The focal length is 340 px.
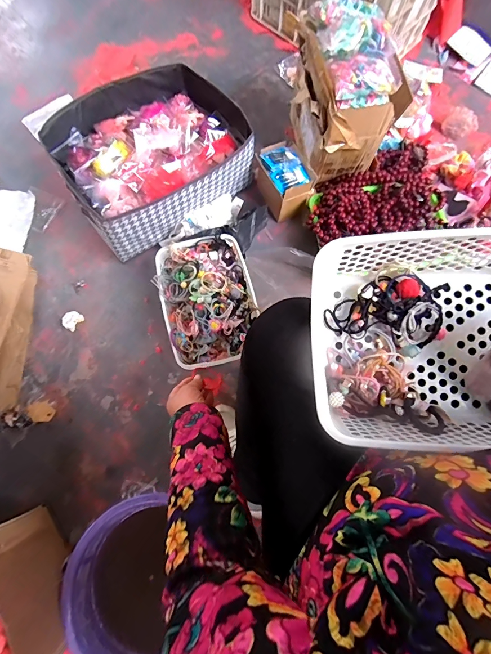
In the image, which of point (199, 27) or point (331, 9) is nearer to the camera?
point (331, 9)

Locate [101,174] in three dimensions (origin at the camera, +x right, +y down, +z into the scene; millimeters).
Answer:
(-338, -359, 793)

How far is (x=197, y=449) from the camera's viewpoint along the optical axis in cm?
40.9

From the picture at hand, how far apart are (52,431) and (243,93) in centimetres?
111.0

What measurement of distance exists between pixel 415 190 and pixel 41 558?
1117mm

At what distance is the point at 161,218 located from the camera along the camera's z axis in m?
0.775

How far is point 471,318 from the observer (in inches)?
15.08

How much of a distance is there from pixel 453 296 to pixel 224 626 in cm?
37.8

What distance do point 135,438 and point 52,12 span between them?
1.515m

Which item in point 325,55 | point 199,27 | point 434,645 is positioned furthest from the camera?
point 199,27

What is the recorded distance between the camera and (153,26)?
3.863 ft

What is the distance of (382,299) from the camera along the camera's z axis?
383 millimetres

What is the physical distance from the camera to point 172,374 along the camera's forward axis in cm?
79.5

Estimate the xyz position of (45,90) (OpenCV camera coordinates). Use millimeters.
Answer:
(-654, -771, 1104)

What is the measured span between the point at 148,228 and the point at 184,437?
534 millimetres

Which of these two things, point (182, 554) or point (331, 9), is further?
point (331, 9)

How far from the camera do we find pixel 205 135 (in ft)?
2.747

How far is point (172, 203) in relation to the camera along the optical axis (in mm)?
753

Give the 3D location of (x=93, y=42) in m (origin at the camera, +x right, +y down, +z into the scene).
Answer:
(-0.523, -0.978, 1.161)

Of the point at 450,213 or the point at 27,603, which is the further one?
the point at 450,213

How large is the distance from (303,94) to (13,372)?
0.937 metres

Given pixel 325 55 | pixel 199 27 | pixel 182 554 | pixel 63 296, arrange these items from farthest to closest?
pixel 199 27, pixel 63 296, pixel 325 55, pixel 182 554

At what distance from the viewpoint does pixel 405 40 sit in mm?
1059
